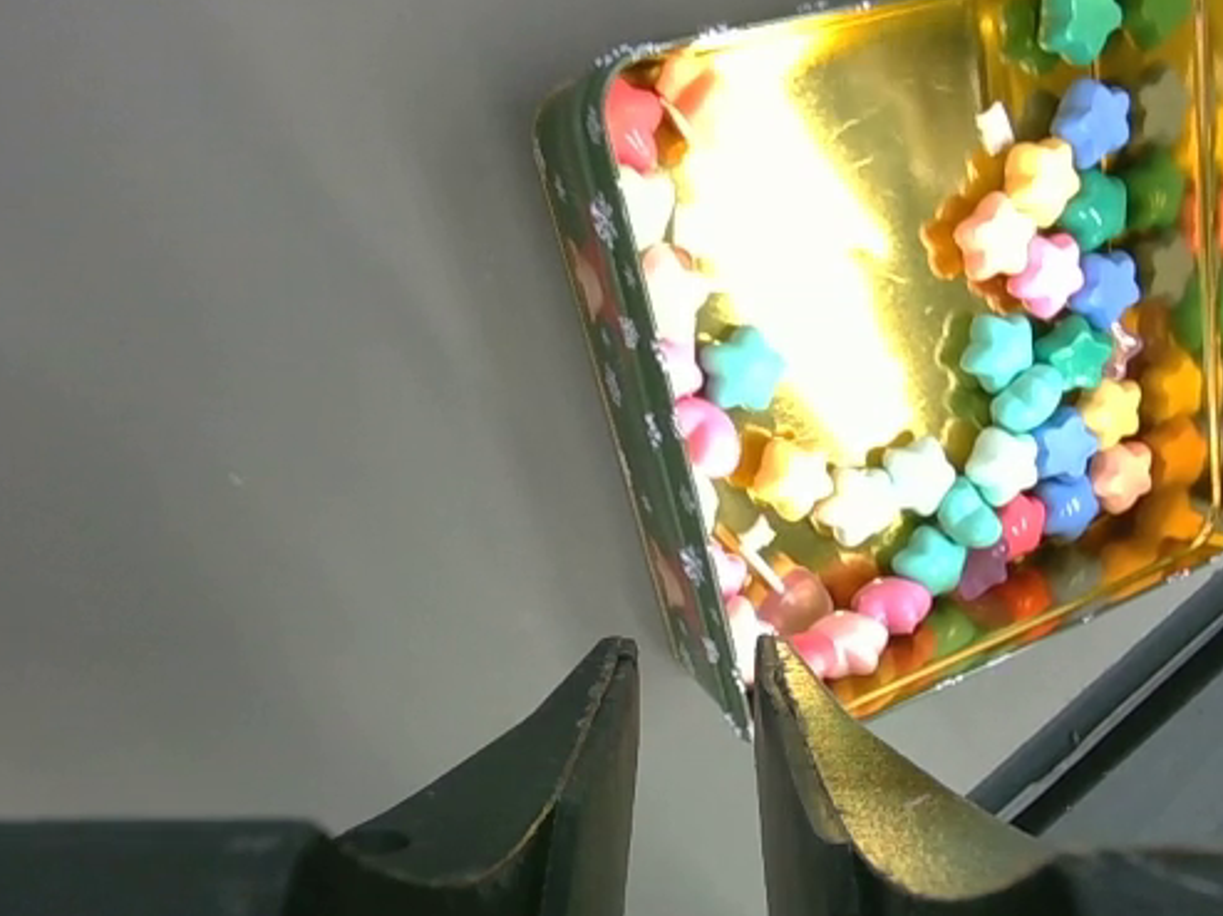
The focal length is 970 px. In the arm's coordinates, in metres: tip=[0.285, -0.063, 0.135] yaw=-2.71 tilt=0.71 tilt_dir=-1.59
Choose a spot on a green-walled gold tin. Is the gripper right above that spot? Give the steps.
Green-walled gold tin: pixel (842, 162)
Spot straight below the gripper: (538, 505)
Error right in the picture ≈ 0.086 m
Error up in the picture ≈ 0.089 m
Picture right, in the arm's axes = (cos(yaw), sin(yaw)) = (cos(-2.71), sin(-2.71)) = (-0.908, -0.418)
Picture up, in the arm's axes = (-sin(yaw), cos(yaw)) = (0.418, -0.908)
Move = error right × picture right + error up × picture up = 0.086 × (-0.908, -0.418) + 0.089 × (0.418, -0.908) = (-0.041, -0.117) m
Target = tip + move = (0.285, -0.063) + (-0.041, -0.117) = (0.244, -0.180) m
Distance to move = √((-0.041)² + (-0.117)²) = 0.124 m
Lined up (within 0.02 m)? 0.124 ≥ 0.02, so no
